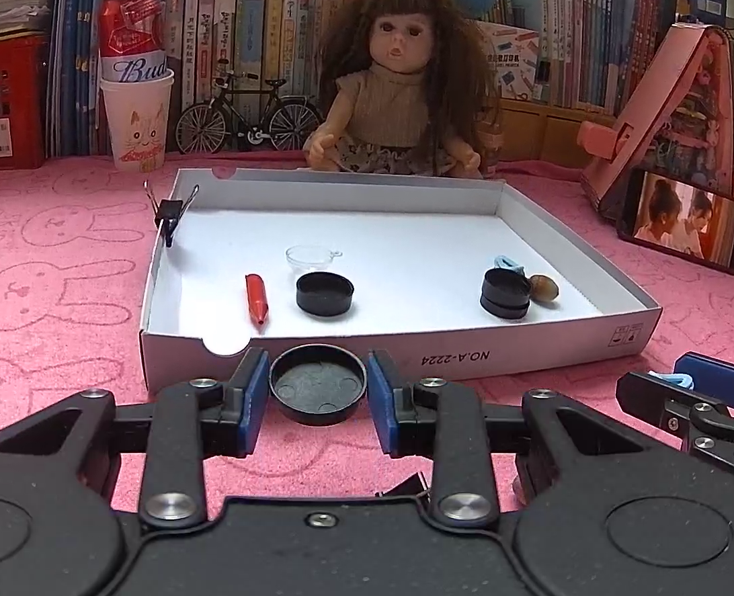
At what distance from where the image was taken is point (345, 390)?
0.509 feet

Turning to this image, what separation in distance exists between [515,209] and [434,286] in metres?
0.156

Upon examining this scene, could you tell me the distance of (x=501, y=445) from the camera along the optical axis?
102 millimetres

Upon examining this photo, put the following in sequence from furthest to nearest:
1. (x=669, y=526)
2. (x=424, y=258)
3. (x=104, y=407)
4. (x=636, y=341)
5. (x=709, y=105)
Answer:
(x=709, y=105)
(x=424, y=258)
(x=636, y=341)
(x=104, y=407)
(x=669, y=526)

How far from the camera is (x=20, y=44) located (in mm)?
366

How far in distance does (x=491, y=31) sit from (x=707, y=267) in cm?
38.5

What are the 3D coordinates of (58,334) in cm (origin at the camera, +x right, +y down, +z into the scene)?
(-16.5, 2.4, 23.4)

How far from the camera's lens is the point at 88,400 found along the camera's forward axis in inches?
3.47

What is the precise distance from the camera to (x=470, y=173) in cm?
49.0

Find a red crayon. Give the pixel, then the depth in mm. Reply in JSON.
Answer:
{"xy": [255, 298], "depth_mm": 278}

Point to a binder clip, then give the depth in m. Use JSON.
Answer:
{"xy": [171, 215], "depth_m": 0.299}

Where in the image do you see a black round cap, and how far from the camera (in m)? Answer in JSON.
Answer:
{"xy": [318, 385], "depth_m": 0.157}

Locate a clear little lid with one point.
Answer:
(311, 257)

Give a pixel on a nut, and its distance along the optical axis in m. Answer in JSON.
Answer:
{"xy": [545, 289], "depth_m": 0.333}

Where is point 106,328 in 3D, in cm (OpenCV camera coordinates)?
(-14.1, 2.0, 24.8)

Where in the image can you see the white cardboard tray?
(392, 351)

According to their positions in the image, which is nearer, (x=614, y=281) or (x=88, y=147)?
(x=614, y=281)

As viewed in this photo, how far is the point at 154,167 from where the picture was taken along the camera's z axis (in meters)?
0.472

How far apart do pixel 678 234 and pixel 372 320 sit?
0.376 metres

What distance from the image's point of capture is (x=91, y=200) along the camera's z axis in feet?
1.274

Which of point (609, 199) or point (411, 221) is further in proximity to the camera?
point (609, 199)

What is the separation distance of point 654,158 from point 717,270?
143 millimetres

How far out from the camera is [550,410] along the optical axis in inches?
3.74
